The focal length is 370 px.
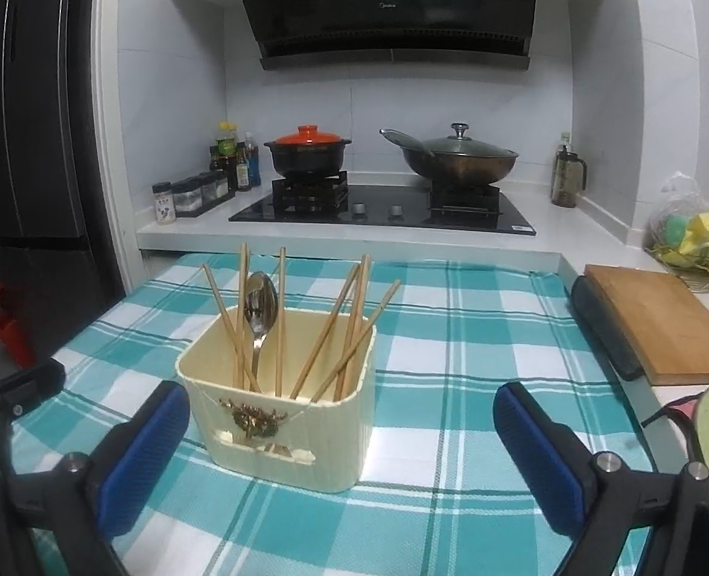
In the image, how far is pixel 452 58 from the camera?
1.017 m

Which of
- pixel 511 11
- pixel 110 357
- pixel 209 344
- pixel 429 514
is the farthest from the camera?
pixel 511 11

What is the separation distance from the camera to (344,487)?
0.999 ft

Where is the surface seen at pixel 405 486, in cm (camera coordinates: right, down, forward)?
(4.9, 18.7, 31.1)

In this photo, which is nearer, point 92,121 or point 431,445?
point 431,445

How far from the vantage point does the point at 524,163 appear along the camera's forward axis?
1126 mm

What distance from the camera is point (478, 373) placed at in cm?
45.2

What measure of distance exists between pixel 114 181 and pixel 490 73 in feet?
3.823

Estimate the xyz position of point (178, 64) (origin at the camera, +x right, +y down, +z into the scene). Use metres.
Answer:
(-0.534, -0.680, 0.888)

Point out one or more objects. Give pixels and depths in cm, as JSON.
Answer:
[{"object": "stove", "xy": [382, 209], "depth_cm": 92.5}]

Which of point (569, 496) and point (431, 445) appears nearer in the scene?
point (569, 496)

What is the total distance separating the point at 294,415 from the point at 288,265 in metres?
0.534

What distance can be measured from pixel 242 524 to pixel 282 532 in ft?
0.121

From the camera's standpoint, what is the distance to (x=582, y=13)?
74.1 cm

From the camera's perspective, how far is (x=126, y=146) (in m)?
0.760

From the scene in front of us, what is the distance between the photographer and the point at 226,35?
1088 mm

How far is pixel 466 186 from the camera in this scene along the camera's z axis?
88.5cm

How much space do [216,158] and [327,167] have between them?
436mm
